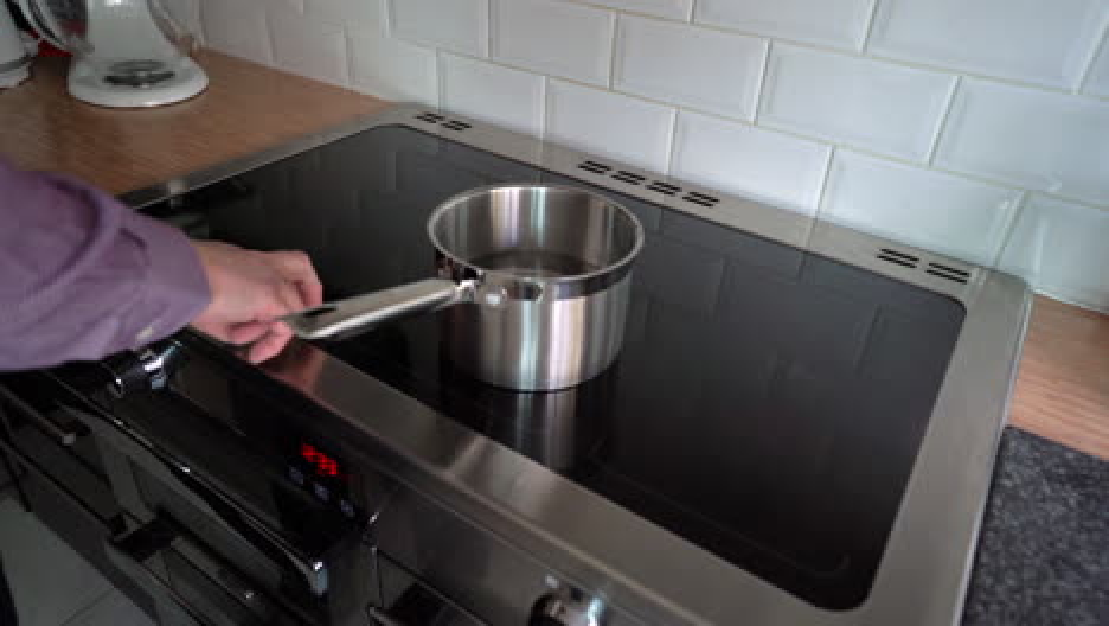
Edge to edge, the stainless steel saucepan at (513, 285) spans 15 cm.
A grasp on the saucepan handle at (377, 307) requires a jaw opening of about 2 cm.
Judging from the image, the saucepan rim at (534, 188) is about 18 cm long.
